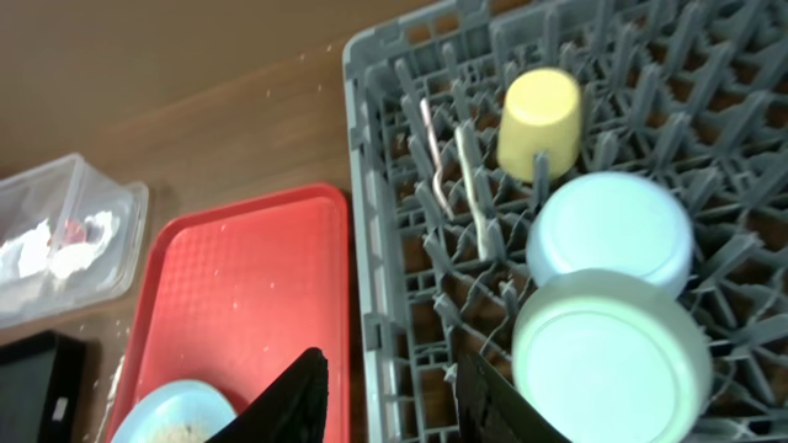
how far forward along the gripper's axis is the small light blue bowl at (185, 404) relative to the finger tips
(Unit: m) About 0.240 m.
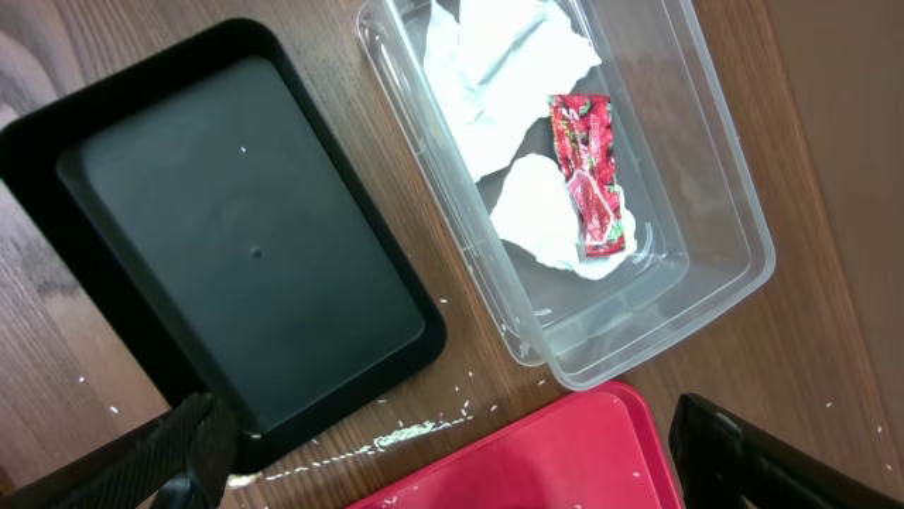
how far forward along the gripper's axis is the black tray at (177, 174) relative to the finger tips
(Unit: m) About 0.249 m.
